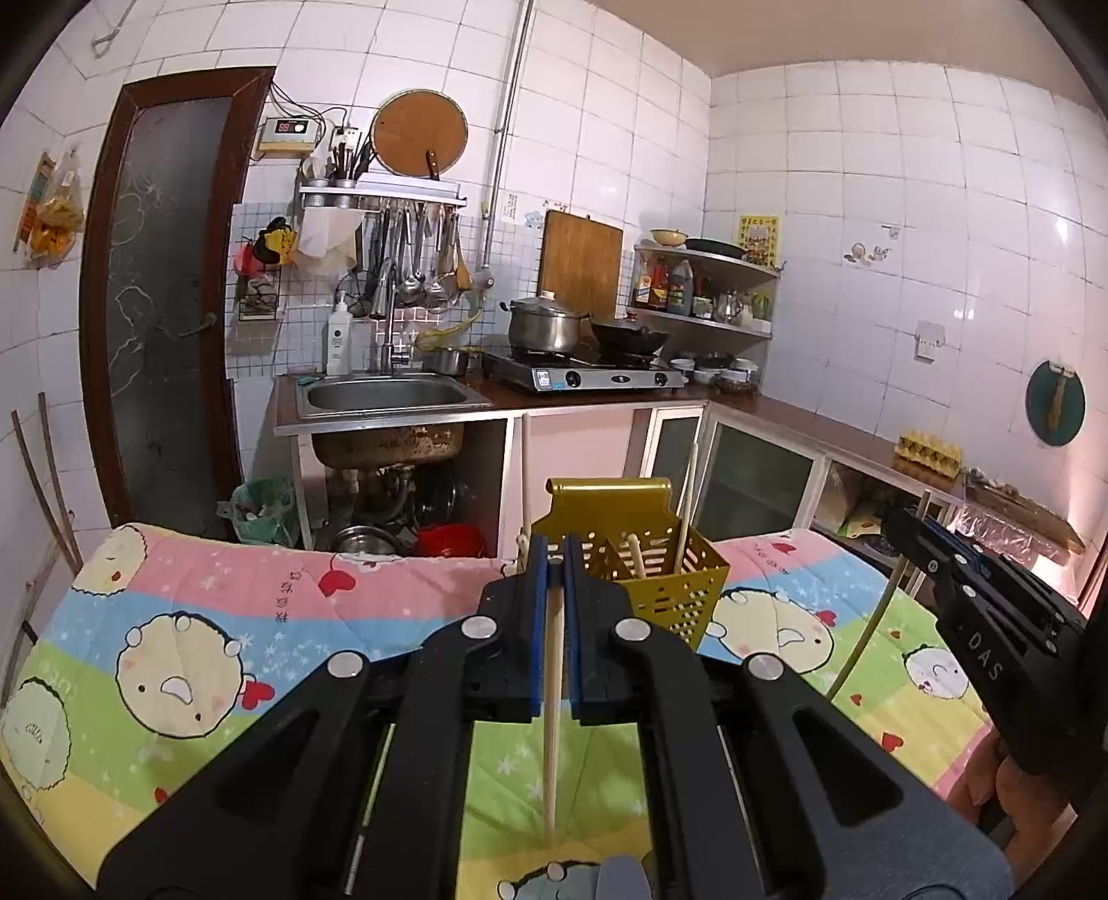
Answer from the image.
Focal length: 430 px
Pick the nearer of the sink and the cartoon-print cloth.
cartoon-print cloth
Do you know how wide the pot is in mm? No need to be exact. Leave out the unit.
238
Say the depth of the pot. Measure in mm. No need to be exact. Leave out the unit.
1353
